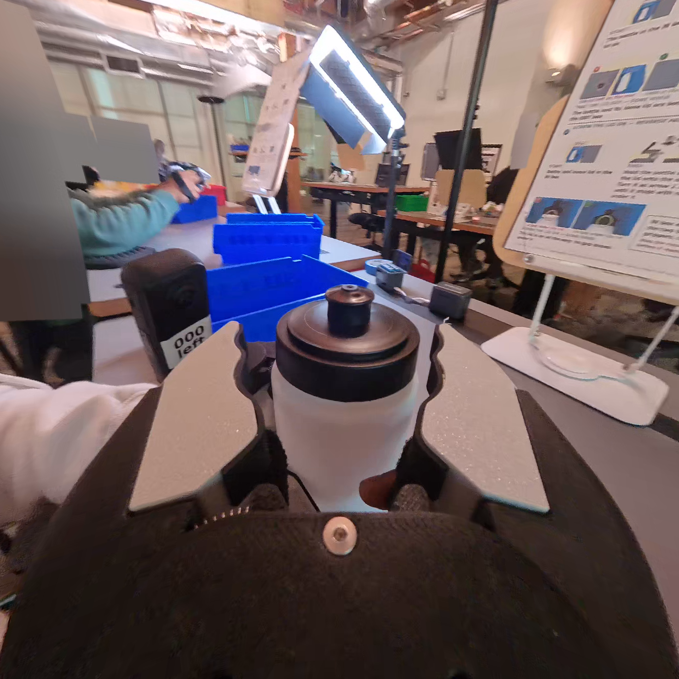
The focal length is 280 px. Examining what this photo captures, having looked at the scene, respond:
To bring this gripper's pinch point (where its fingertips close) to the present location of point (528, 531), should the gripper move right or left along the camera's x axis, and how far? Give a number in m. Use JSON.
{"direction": "right", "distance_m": 0.038}

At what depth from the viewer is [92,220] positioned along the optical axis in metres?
0.693

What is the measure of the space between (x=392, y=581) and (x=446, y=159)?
7.199 feet

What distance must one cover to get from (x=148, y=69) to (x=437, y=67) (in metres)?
4.875

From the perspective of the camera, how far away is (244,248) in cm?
76.3

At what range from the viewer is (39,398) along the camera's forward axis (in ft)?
0.811

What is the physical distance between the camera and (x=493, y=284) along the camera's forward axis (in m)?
2.474

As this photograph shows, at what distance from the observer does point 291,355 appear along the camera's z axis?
0.115 meters

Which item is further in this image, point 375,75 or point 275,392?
point 375,75

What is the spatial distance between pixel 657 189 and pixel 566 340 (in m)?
0.287

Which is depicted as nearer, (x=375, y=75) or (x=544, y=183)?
(x=544, y=183)

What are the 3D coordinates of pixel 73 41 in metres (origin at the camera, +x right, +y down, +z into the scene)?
(-4.008, -4.493, 4.296)

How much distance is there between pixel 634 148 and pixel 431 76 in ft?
19.295

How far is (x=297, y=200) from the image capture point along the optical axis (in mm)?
4814

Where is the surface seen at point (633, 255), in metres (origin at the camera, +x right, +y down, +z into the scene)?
(0.364, -0.104, 0.352)

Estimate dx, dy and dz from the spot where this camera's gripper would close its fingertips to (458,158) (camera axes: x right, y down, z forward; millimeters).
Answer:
(597, -901, 1285)

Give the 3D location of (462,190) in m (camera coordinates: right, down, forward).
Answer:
(0.795, -0.964, 1.842)

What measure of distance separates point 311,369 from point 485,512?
70mm

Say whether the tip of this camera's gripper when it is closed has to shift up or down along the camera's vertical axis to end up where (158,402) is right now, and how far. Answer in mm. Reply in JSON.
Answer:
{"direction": "down", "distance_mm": 26}

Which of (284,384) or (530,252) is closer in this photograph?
(284,384)

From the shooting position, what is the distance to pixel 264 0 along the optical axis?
3579mm

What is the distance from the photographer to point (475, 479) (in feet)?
0.208

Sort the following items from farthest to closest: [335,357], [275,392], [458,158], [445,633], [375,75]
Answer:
[458,158] > [375,75] > [275,392] > [335,357] > [445,633]

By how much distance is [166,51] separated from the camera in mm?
4695

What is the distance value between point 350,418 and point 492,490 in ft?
0.198

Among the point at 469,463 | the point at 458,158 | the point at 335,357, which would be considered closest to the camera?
the point at 469,463

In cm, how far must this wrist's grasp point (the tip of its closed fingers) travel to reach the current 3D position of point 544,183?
46.6
